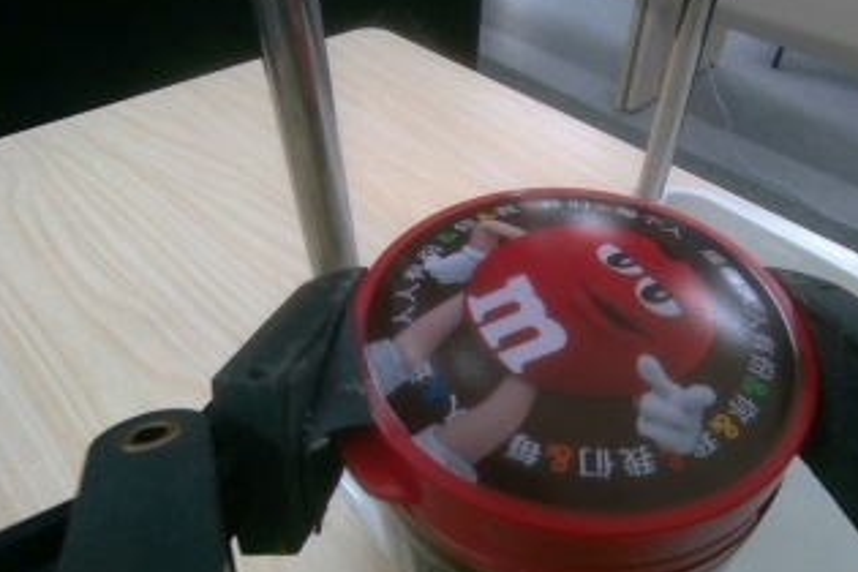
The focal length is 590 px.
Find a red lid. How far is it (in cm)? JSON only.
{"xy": [581, 358], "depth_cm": 7.6}
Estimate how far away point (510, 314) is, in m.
0.08
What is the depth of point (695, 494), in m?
0.07
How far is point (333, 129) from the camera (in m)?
0.12
